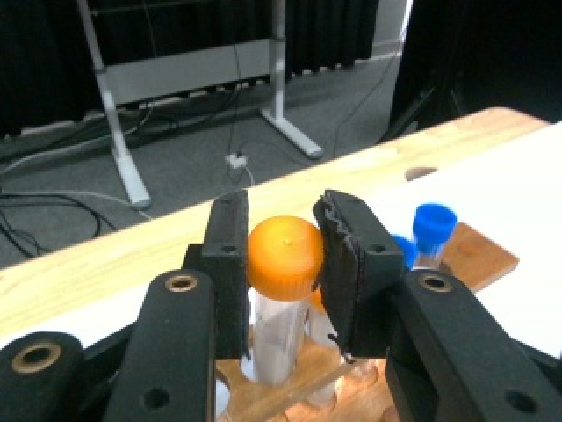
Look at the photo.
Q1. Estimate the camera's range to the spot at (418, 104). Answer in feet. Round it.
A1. 5

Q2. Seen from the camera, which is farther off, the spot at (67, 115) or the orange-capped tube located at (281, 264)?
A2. spot at (67, 115)

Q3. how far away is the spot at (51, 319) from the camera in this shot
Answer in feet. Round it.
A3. 1

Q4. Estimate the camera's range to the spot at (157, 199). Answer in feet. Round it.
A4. 5

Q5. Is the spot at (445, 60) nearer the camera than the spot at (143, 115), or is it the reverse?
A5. spot at (445, 60)

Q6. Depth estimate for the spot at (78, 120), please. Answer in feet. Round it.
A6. 6

